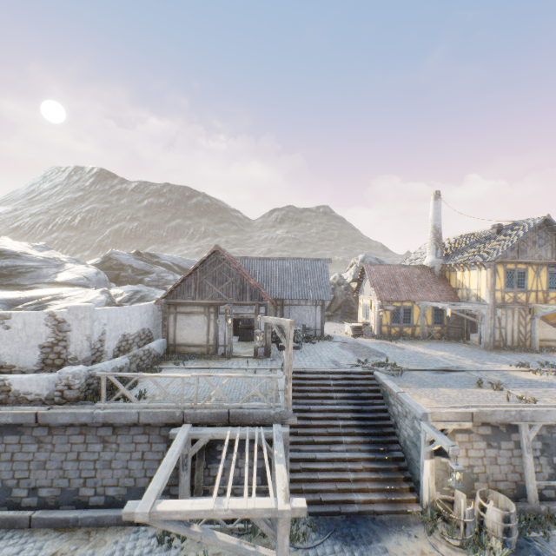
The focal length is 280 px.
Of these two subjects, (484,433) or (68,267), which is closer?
(484,433)

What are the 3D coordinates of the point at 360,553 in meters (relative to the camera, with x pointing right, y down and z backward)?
(2.31, 7.75, -7.81)

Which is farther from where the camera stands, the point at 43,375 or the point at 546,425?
the point at 546,425

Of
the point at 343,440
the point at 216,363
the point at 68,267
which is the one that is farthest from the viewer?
the point at 68,267

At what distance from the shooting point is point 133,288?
83.0ft

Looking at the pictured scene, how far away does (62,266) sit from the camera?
23.4 meters

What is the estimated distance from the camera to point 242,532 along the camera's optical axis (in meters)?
8.32

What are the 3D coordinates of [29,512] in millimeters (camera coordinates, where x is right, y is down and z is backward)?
(-7542, 7119, -8453)

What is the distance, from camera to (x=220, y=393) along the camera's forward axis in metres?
9.12

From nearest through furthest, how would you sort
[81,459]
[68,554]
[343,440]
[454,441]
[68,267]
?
[68,554], [81,459], [454,441], [343,440], [68,267]

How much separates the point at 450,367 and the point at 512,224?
12891 millimetres

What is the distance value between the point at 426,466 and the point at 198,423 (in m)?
7.65

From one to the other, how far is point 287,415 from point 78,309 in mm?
8317

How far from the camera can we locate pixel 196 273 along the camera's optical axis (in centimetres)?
1481

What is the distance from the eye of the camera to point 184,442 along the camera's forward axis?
7.86 meters

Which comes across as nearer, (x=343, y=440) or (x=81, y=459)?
(x=81, y=459)

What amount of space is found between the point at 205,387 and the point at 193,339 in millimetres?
4544

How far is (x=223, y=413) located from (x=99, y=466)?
4206mm

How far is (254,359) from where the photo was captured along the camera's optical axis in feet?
49.3

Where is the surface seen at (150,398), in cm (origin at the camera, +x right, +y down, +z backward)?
(-454, 429, -992)

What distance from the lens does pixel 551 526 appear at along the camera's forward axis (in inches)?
349

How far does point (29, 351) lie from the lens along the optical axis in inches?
394

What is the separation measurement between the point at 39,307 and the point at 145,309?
620cm
